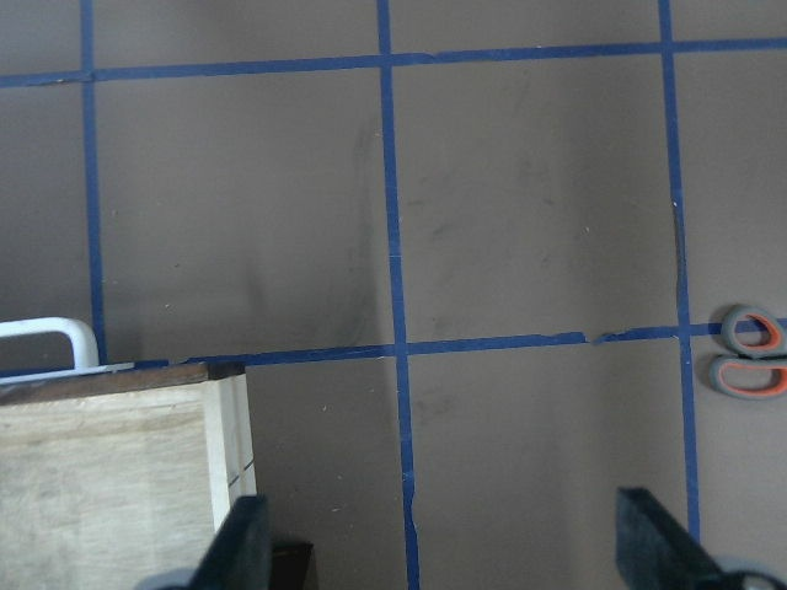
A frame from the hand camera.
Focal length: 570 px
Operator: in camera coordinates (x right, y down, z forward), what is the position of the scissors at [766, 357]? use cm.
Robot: 31.4, 5.1, 48.2
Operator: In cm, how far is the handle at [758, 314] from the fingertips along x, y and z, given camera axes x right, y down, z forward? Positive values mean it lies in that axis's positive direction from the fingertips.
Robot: 29.0, -4.4, 31.3
